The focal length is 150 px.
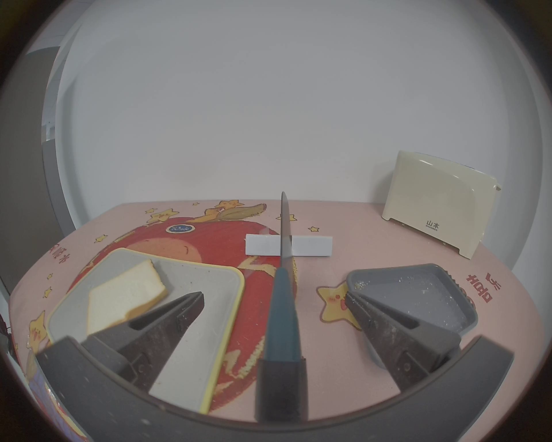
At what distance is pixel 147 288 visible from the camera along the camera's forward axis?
4.71 inches

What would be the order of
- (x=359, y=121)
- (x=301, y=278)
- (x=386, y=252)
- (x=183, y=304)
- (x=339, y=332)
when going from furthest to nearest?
(x=359, y=121), (x=386, y=252), (x=301, y=278), (x=339, y=332), (x=183, y=304)

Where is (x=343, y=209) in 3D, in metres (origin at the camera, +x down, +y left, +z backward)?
(-0.029, -0.166, -0.347)

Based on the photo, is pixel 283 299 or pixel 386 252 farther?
pixel 386 252

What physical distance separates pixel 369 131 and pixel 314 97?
16.5 cm

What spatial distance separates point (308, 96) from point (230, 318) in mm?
434

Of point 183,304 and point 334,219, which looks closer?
point 183,304

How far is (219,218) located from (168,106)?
1.186 ft

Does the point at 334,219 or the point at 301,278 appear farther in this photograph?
the point at 334,219

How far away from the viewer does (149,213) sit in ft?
1.085

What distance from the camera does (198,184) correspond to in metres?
0.394

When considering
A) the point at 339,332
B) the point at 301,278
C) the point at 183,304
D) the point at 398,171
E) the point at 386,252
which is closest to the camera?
the point at 183,304

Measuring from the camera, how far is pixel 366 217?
1.008 feet

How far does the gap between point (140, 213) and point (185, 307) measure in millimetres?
430

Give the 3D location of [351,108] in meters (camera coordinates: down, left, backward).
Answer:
(-0.276, -0.185, -0.290)

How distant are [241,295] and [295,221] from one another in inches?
7.29

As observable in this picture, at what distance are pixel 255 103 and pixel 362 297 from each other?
1.342 feet

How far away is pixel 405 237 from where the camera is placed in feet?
0.749

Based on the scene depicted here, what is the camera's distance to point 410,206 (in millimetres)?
238

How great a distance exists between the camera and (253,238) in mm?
194

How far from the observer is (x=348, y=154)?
13.40 inches

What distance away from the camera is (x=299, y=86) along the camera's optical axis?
276 mm

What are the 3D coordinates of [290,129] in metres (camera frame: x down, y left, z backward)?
(-0.220, -0.035, -0.324)
